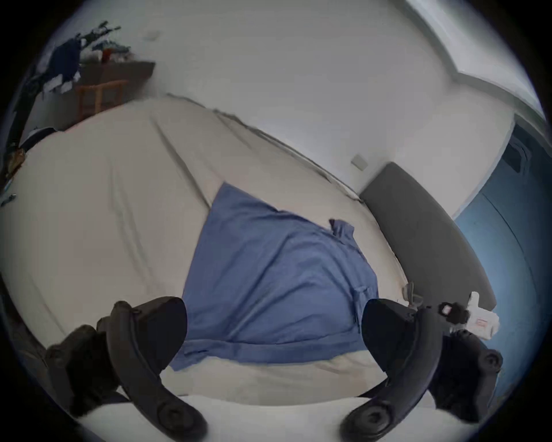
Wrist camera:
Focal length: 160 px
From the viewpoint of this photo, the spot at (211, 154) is 59.0 cm away.
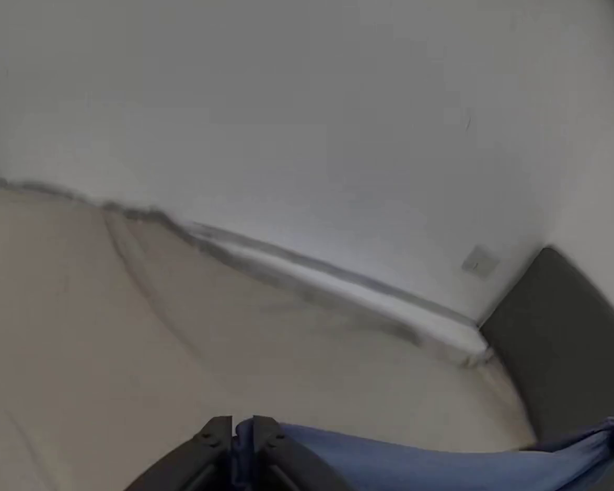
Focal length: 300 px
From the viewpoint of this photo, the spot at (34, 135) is 61.8 cm away.
